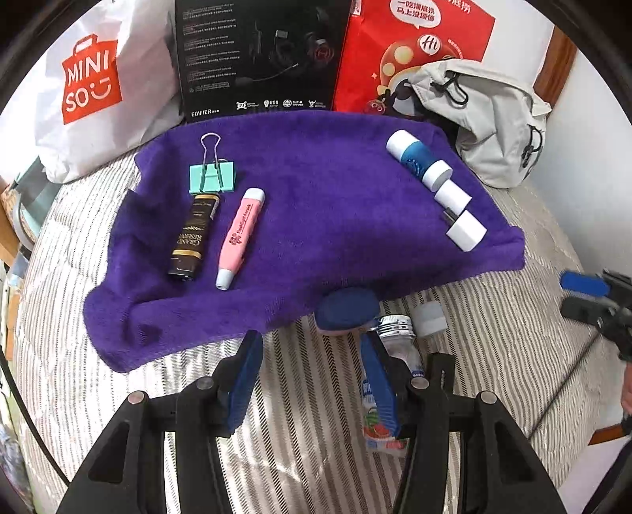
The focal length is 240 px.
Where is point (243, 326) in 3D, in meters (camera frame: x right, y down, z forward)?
(-0.040, 0.031, 0.137)

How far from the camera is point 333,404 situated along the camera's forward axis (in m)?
0.133

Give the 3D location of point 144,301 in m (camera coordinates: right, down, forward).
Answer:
(-0.096, 0.015, 0.114)

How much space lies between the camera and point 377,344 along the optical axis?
0.100 metres

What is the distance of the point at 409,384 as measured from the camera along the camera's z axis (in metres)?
0.074

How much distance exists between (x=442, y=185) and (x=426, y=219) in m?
0.053

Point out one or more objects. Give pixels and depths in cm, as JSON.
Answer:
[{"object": "small bottle", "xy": [406, 349], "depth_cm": 12.5}, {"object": "purple towel", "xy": [316, 206], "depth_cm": 20.0}]

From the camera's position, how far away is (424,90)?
222 millimetres

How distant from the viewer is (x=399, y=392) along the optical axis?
7.2 cm

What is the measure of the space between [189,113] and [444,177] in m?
0.332

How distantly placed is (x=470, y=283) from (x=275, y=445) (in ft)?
0.662

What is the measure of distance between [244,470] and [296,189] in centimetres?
21.8

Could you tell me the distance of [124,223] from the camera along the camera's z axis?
0.405 ft

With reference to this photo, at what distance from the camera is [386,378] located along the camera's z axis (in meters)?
0.079

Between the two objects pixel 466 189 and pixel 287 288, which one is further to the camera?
pixel 466 189

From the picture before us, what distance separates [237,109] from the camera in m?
0.267

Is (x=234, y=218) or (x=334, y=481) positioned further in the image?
(x=234, y=218)

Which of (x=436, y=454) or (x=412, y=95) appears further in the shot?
(x=412, y=95)
